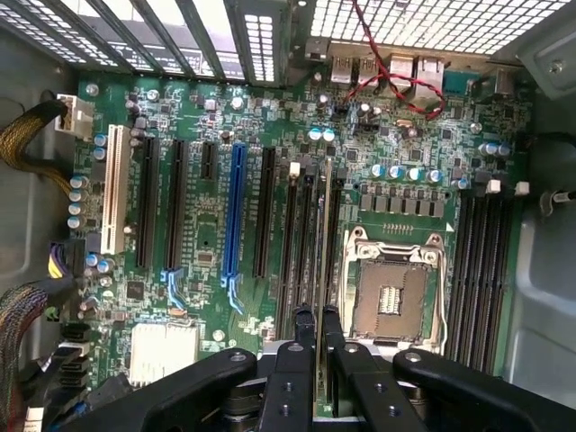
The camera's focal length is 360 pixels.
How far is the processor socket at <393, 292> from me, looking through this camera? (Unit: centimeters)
approximately 25.5 centimeters
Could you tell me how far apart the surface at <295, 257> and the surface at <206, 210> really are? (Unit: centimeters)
approximately 7.2 centimeters
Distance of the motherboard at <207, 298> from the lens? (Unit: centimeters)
approximately 25.4 centimeters
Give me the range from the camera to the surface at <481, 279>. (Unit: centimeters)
approximately 25.5 centimeters
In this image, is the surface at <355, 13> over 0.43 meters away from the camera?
nope
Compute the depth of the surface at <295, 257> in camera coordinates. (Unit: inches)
approximately 9.9 inches
